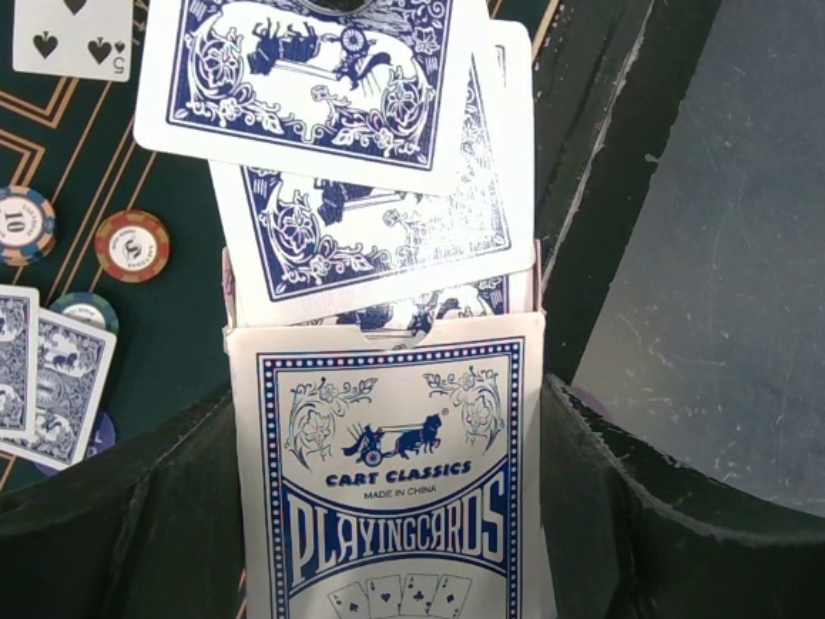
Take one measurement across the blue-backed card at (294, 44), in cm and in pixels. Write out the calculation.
Physical span: about 6.1 cm
Opposite edges: (149, 27), (467, 65)
Span in the image = sqrt((467 - 149)^2 + (65 - 27)^2) = 320 px
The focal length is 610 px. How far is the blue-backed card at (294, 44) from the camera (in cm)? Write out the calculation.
Depth = focal length * physical span / span in the image = 610 * 6.1 / 320 = 11.6 cm
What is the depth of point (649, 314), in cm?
43.9
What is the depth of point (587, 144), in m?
0.43
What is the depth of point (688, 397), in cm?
44.6
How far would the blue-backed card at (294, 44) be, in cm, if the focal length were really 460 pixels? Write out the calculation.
Depth = focal length * physical span / span in the image = 460 * 6.1 / 320 = 8.8 cm
